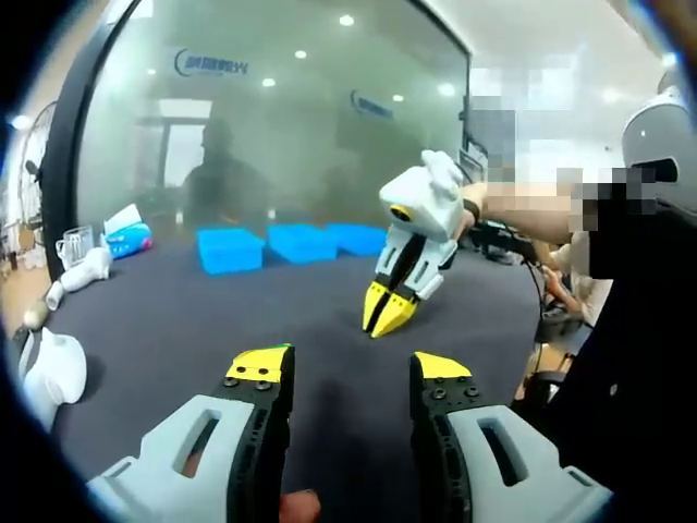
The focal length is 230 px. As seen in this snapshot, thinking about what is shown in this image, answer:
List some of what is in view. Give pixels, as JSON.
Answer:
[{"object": "blue-and-white pack", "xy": [129, 234]}, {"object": "glass wall", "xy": [272, 120]}, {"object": "clear cup", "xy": [75, 245]}]

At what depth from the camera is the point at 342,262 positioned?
51.1 centimetres

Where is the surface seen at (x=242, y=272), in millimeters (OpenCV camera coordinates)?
(-204, 34, 378)

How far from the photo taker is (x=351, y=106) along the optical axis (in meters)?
0.73

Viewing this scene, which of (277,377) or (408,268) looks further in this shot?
(408,268)

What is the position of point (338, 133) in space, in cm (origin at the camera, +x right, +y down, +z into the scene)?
(-6.3, -42.5, 73.8)

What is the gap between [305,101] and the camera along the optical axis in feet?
2.04

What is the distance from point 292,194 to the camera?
704mm

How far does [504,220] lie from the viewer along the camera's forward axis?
0.868ft

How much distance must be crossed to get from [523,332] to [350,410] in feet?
0.90

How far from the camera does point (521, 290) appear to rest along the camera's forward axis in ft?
1.42

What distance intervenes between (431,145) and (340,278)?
101.5 centimetres

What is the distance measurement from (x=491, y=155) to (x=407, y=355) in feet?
3.77

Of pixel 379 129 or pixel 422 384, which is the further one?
pixel 379 129

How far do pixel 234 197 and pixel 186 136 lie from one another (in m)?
0.24

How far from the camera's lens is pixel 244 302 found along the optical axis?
0.930 ft

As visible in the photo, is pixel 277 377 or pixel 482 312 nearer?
pixel 277 377

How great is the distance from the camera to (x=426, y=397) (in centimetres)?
6.9
